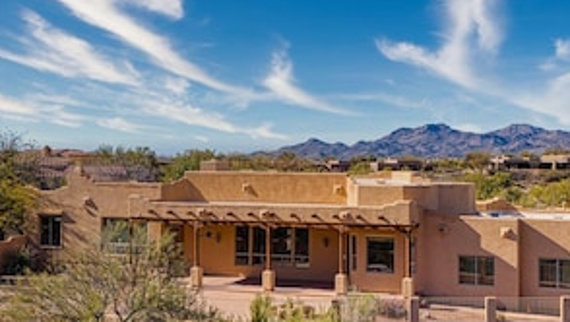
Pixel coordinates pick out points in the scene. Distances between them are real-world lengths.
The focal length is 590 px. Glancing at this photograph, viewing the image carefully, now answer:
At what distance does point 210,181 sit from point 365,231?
310 inches

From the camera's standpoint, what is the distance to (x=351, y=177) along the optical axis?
2694cm

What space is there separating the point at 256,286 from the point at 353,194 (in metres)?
5.24

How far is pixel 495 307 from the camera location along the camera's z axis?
17.6 meters

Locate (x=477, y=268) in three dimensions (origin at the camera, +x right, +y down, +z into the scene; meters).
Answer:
(7.05, 3.93, 20.90)

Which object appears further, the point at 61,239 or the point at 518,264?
the point at 61,239

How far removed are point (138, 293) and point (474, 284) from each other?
39.1ft

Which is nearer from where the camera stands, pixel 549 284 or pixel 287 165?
pixel 549 284

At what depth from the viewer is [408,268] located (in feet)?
71.7

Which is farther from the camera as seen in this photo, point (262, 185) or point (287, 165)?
point (287, 165)

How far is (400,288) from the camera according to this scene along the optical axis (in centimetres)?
2178

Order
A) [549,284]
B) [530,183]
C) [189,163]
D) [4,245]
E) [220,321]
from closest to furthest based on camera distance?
[220,321] < [549,284] < [4,245] < [189,163] < [530,183]

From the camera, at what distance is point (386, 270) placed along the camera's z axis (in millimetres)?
22171

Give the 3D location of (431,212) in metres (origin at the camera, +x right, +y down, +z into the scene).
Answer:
(5.51, 1.94, 21.65)

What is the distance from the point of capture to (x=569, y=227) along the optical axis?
20065 millimetres

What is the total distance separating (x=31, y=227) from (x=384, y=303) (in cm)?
1670

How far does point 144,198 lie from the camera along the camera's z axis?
986 inches

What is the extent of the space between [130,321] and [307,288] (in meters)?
9.02

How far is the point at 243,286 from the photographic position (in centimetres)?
2343

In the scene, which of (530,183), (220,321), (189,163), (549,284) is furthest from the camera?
(530,183)

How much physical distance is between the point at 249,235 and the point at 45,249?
30.5 feet

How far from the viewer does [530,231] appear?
20.4m

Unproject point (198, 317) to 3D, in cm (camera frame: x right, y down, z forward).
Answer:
(-220, 411, 1580)
